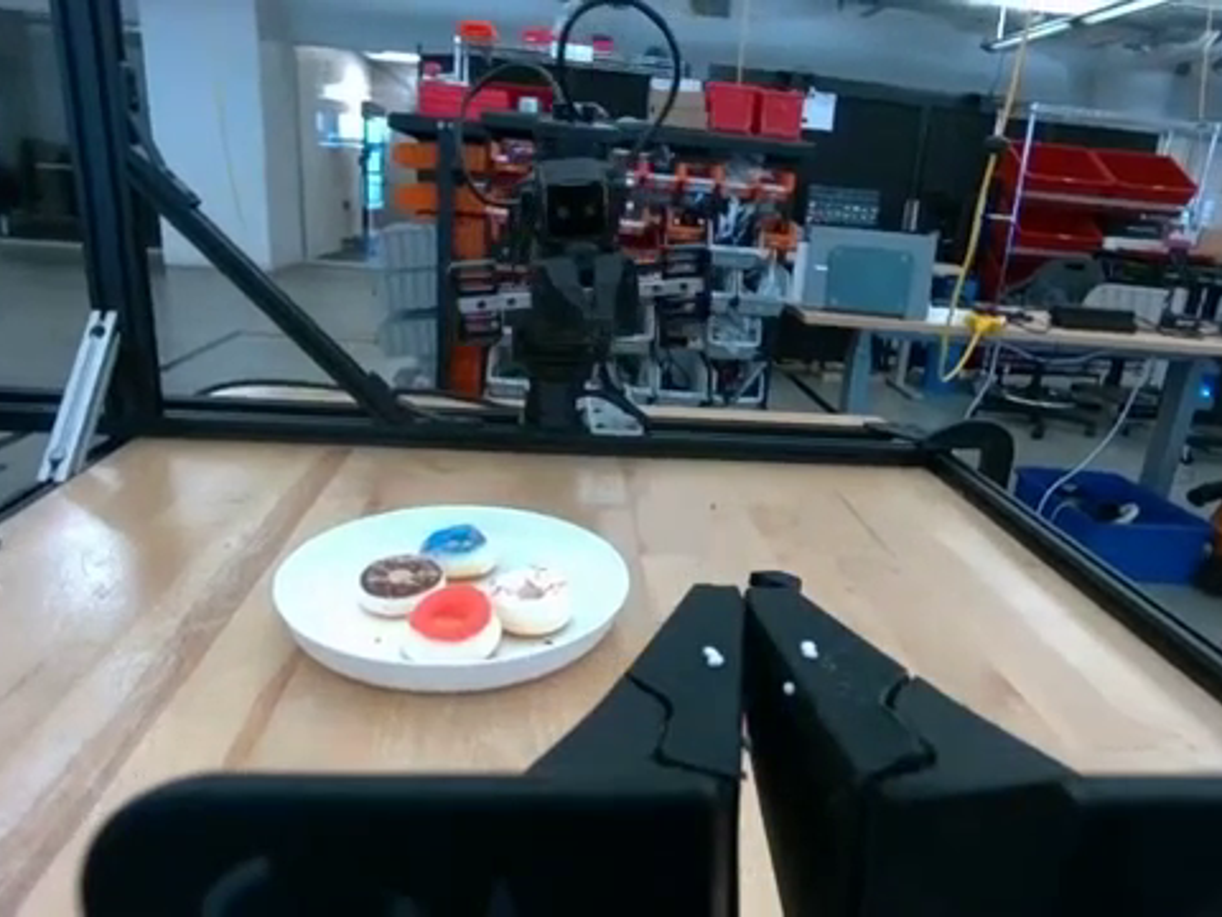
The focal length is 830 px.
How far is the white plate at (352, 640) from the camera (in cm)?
44.1
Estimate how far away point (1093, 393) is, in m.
3.875
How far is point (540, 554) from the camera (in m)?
0.528
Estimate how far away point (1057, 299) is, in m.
2.780
